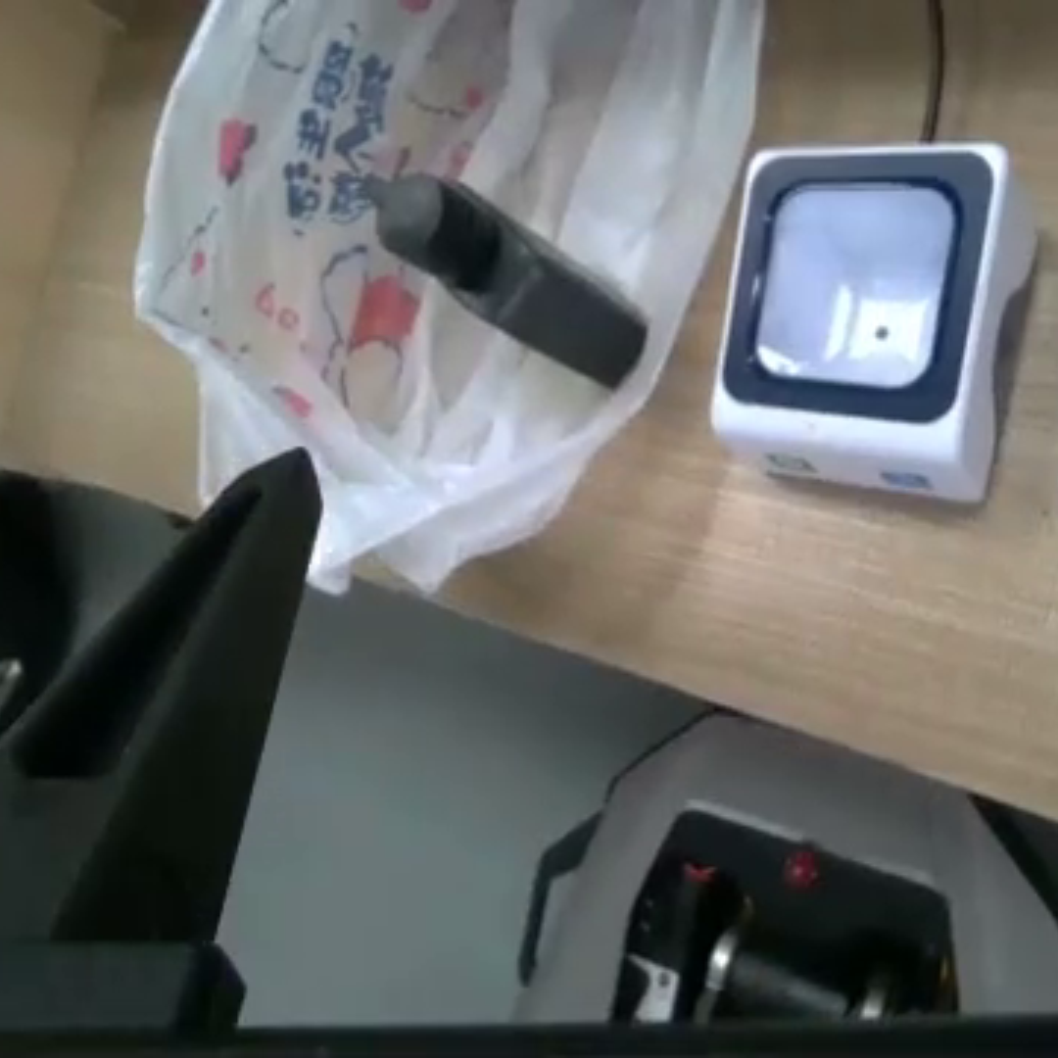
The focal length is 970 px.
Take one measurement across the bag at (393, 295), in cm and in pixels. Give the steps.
Physical span ≈ 23.3 cm
Edges: (136, 295), (689, 295)
Apparent span = 689 − 136 = 553 px
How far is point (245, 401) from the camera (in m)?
0.404
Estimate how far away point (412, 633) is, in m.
1.359
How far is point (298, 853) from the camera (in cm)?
137.6
